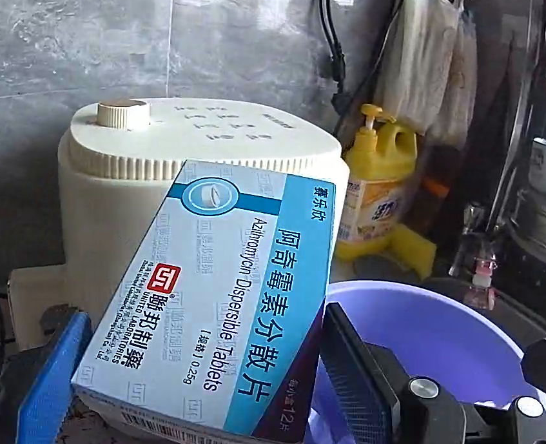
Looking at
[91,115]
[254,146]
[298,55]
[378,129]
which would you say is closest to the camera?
[254,146]

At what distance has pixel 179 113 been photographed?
30.5cm

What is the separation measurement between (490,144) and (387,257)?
0.294 m

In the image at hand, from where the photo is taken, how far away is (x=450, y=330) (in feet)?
0.904

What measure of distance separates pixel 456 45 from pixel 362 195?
1.033ft

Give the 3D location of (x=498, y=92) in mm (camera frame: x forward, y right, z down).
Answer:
(627, 432, -230)

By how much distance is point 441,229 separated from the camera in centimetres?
71.0

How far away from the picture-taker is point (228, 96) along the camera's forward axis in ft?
1.487

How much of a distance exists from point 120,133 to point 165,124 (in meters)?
0.041

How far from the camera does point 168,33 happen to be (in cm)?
37.5

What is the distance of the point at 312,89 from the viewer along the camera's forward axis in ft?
1.737

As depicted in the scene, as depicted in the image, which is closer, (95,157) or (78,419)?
(95,157)

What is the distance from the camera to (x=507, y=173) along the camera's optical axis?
649 millimetres

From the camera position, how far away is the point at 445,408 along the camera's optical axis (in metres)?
0.073

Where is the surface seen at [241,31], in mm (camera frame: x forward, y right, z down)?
(426, -30, -222)

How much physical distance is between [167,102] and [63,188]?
15.3 centimetres

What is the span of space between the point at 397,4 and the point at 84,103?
478mm

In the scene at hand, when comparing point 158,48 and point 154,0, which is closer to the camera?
point 154,0

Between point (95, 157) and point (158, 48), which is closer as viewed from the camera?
point (95, 157)

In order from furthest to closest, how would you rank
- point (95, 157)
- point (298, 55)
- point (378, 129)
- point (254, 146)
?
point (378, 129)
point (298, 55)
point (254, 146)
point (95, 157)

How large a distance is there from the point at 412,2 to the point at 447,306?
456 millimetres

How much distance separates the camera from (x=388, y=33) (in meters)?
0.550

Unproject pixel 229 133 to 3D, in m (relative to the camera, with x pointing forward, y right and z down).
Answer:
(0.260, -0.028, -0.059)
